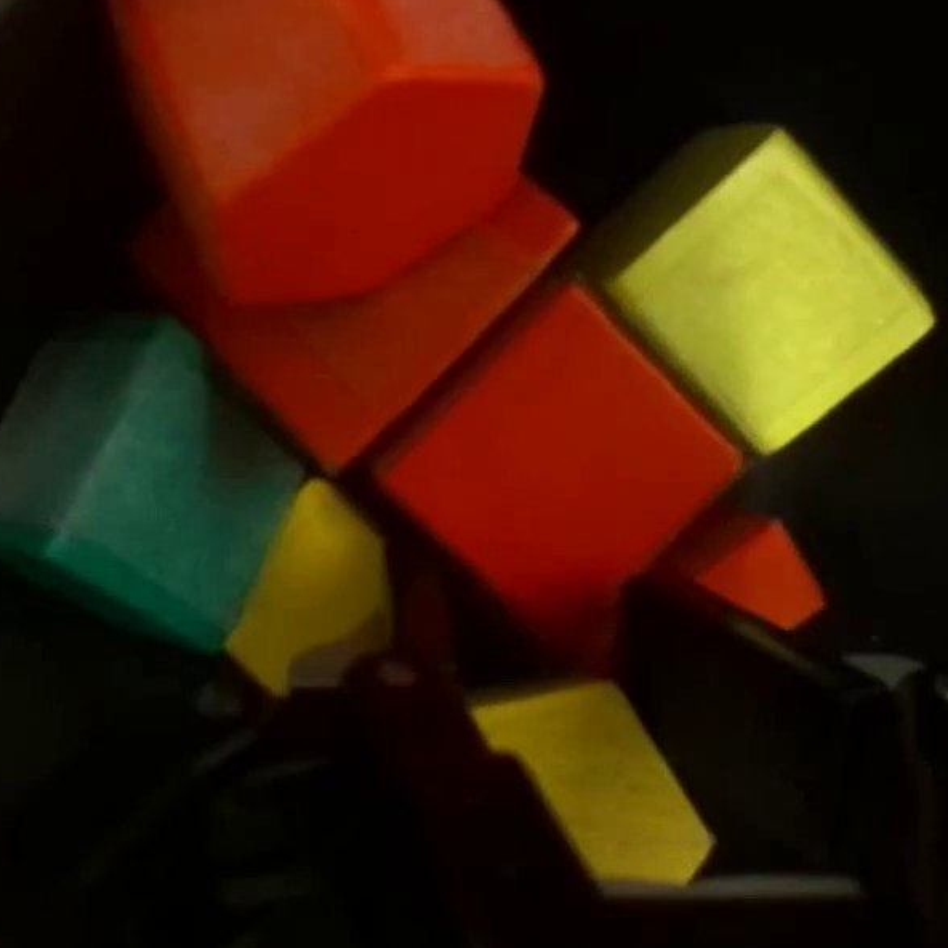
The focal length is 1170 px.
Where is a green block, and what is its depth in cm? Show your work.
Pixel: (132, 486)
Opposite edges: (75, 600), (205, 359)
Size in pixels = sqrt((205 - 75)^2 + (600 - 359)^2) = 274 px
Physical size: about 3.5 cm
Depth = focal length * physical size / size in pixels = 1170 * 3.5 / 274 = 14.9 cm
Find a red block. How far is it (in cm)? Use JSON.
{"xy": [330, 66], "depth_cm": 11.9}
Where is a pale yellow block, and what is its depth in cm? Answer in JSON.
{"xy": [316, 610], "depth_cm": 16.3}
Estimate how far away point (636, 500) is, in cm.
15.8
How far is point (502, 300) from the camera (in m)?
0.151
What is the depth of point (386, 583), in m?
0.161
